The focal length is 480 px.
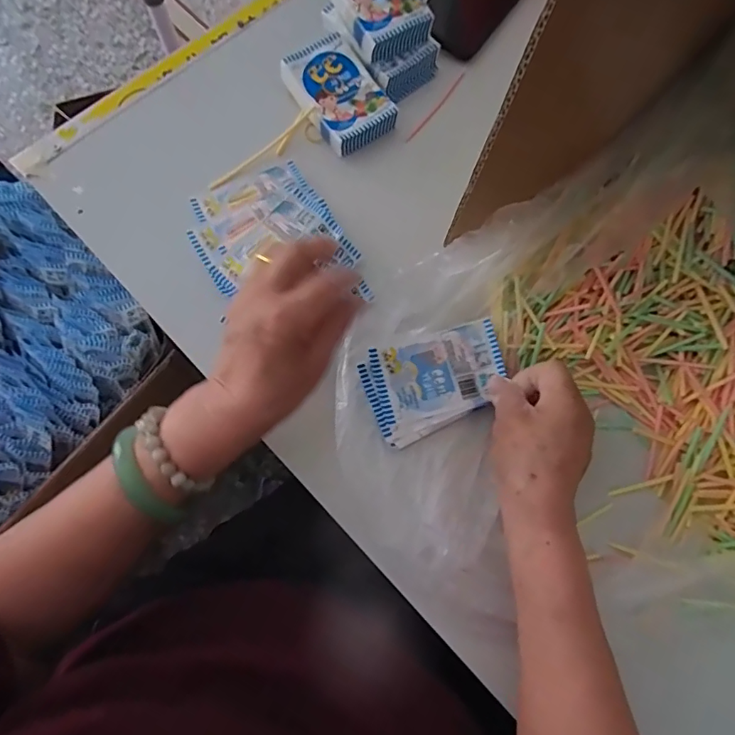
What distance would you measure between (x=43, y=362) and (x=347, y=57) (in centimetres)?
43.4

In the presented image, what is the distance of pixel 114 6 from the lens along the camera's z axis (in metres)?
1.34

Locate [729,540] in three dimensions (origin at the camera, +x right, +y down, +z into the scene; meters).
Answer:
(0.277, 0.133, 0.368)

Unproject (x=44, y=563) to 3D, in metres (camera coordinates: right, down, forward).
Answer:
(-0.208, 0.126, 0.308)

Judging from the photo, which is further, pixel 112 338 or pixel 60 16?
pixel 60 16

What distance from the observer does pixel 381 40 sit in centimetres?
45.3

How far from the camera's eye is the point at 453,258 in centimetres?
38.4

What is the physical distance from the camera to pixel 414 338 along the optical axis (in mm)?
405

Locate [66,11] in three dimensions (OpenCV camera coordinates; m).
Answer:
(-0.834, -0.987, 1.335)

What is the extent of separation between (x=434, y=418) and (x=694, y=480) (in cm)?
21.3

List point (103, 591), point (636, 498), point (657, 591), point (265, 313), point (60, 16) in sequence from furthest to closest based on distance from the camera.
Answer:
point (60, 16) > point (636, 498) > point (657, 591) > point (103, 591) > point (265, 313)

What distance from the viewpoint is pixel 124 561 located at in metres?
0.33

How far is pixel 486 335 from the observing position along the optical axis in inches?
15.50

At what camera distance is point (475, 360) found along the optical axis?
0.40 metres

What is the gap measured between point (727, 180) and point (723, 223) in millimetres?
31

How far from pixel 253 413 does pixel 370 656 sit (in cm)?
21.4

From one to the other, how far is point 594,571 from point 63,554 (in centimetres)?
38.7

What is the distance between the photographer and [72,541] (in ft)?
1.03

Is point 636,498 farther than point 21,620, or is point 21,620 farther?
point 636,498

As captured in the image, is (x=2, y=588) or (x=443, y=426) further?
(x=443, y=426)

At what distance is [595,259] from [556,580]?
247mm

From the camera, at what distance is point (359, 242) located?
45.3 cm

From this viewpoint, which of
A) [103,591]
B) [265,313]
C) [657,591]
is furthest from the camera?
[657,591]
